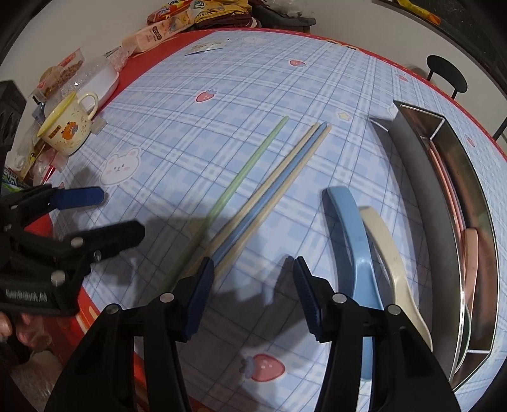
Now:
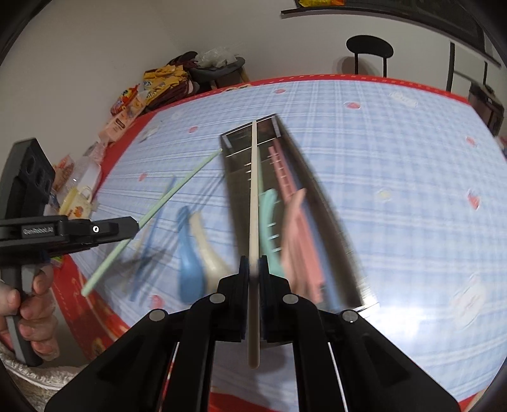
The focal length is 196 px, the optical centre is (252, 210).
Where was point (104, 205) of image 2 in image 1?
[113, 126]
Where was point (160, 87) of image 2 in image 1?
[217, 10]
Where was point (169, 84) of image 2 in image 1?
[231, 10]
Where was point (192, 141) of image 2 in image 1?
[304, 78]
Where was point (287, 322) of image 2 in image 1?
on the gripper
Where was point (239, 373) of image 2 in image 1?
out of view
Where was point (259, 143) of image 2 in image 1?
[415, 135]
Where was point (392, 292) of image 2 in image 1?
out of view
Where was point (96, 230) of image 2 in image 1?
moved
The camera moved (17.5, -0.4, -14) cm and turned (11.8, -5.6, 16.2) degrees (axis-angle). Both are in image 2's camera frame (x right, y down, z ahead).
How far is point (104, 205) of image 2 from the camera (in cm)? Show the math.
In image 1: (113, 126)
Lens distortion: too large to triangulate
Estimated depth ≈ 40.1 cm
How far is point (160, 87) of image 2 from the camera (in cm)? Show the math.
In image 1: (217, 10)
Lens distortion: too large to triangulate
Estimated depth ≈ 75.5 cm
